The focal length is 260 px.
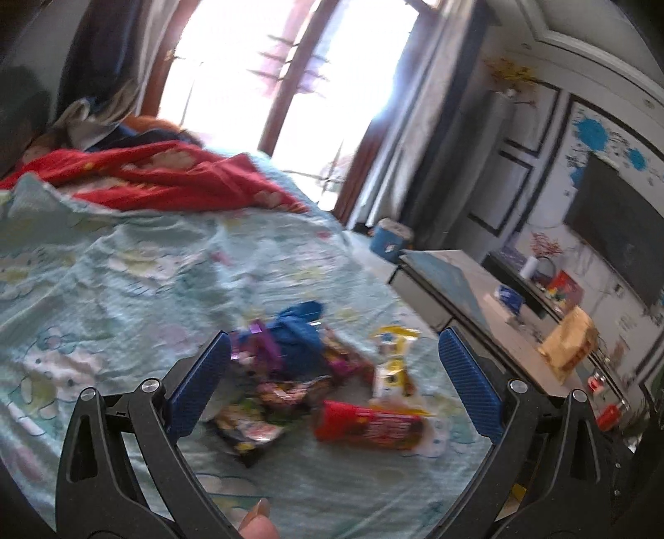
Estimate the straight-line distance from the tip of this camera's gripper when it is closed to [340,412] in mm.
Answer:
88

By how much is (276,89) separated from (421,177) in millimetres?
1356

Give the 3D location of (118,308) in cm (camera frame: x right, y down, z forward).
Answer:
(-20.8, 4.3, 18.1)

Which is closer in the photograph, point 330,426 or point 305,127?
point 330,426

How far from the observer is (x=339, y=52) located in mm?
1307

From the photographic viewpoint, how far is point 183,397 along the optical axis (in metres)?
0.063

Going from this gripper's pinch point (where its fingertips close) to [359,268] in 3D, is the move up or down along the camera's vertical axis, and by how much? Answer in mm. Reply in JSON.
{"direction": "up", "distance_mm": 27}

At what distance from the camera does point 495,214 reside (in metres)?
2.082

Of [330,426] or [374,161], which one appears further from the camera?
[374,161]

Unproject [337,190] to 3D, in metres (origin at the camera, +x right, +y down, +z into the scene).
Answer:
(0.041, -0.625, 2.104)

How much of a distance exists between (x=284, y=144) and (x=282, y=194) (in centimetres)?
133.4

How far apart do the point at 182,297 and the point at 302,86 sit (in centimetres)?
166.3

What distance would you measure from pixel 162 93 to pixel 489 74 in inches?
108.35

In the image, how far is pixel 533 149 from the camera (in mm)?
1680

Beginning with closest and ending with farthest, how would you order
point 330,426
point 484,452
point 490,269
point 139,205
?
point 330,426
point 484,452
point 139,205
point 490,269

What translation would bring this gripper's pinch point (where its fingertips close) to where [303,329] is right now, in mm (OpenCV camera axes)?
(-25, 23, 91)

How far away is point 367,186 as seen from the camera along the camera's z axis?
2031mm

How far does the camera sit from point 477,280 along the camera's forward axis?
109.1 cm

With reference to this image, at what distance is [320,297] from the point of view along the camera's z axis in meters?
0.332

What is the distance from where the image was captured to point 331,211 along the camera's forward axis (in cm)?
218.1

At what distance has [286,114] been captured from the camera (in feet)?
4.614

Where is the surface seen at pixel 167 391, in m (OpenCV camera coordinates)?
(-0.052, 0.041, 0.061)

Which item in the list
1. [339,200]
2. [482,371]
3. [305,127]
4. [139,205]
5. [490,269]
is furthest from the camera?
[339,200]

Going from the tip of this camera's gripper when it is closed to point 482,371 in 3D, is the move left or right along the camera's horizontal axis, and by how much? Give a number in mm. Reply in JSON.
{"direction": "right", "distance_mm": 55}

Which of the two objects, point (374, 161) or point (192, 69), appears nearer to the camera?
point (192, 69)

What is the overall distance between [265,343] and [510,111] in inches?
103.04

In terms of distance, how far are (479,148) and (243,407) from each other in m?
2.444
